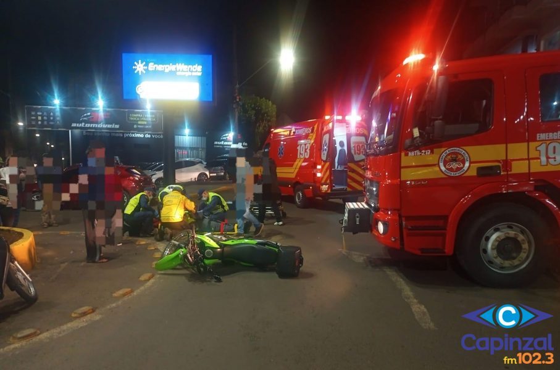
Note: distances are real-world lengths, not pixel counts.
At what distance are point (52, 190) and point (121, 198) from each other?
4527mm

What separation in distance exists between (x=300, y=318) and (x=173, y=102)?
537 inches

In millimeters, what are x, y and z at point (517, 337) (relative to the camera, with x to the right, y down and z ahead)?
(2209, 1414, 3674)

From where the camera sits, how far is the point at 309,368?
125 inches

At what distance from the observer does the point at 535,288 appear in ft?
16.0

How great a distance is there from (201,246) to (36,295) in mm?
1998

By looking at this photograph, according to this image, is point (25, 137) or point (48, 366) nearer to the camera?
point (48, 366)

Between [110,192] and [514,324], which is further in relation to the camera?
[110,192]

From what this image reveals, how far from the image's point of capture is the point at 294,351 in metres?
3.46

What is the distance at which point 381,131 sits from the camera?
561 centimetres

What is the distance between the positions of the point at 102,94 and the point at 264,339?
115ft

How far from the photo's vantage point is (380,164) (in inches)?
212

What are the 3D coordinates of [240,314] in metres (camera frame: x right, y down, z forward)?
(-0.43, 1.40, 4.28)

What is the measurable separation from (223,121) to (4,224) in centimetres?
3577

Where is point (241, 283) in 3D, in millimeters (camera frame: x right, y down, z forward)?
(-521, 1327, 5293)

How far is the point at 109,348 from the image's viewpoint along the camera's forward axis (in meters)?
3.53

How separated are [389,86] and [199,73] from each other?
12.3 meters

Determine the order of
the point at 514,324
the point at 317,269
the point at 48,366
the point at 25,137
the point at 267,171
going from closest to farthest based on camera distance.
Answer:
1. the point at 48,366
2. the point at 514,324
3. the point at 317,269
4. the point at 267,171
5. the point at 25,137

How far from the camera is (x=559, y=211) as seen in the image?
15.2 ft

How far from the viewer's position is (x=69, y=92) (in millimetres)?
35125

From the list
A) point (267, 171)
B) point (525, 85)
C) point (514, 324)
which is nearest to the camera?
point (514, 324)

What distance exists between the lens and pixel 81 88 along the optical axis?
115ft
